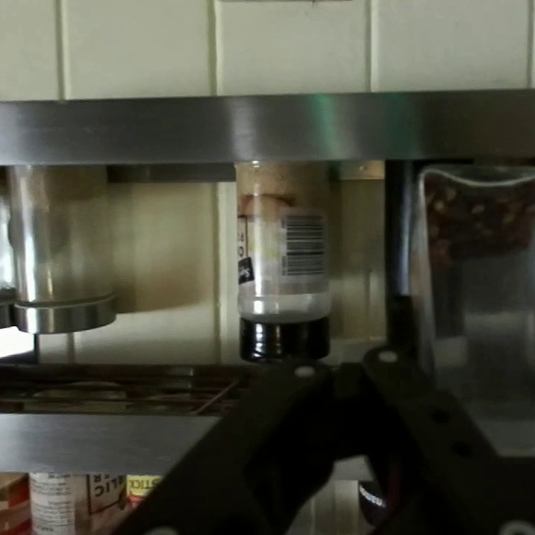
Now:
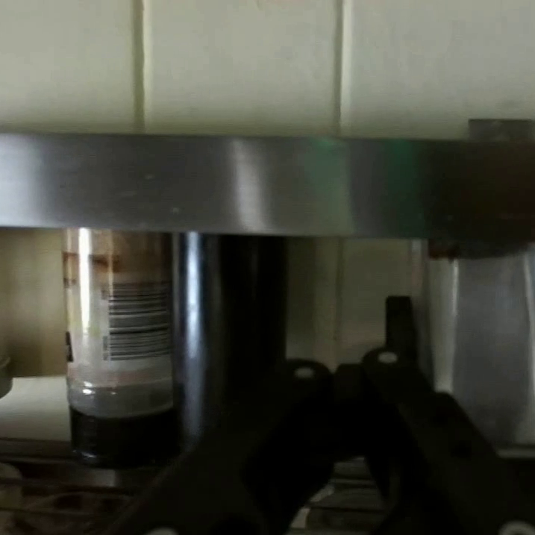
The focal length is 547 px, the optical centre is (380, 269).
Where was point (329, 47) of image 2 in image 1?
[360, 43]
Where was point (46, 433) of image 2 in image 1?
[138, 358]
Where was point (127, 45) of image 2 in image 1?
[204, 46]
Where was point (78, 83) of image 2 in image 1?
[166, 77]
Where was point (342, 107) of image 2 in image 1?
[372, 88]
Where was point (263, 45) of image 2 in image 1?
[309, 43]
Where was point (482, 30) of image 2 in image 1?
[476, 27]
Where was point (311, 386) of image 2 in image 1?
on the gripper
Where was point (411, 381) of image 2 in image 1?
on the gripper
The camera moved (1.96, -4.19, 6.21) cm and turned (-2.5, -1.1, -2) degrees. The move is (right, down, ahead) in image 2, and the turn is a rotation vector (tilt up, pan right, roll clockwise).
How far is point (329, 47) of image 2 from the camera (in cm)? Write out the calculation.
Match in image 1: (360, 43)
Lens distortion: small
With the camera's turn undone = (360, 43) rotated by (2.5, 1.1, 2) degrees = (379, 14)
Disparity in x = 379 - 329 = 50 px
Pixels from centre = 379 - 380 = -1 px
Depth = (focal length · move right - pixels from centre · move ahead) / disparity = (547 · 1.96 - (-1) · 6.21) / 50 = (1072.12 - (-6.21)) / 50 = 1078.33 / 50 = 21.6 cm
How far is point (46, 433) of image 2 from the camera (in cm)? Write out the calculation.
Match in image 1: (138, 358)
Lens distortion: small
With the camera's turn undone = (138, 358) rotated by (2.5, 1.1, 2) degrees = (149, 325)
Disparity in y = 325 - 433 = -108 px
Pixels from centre = 325 - 269 = 56 px
Depth = (focal length · move down - pixels from centre · move ahead) / disparity = (547 · (-4.19) - 56 · 6.21) / (-108) = (-2291.93 - 347.76) / (-108) = -2639.69 / (-108) = 24.4 cm
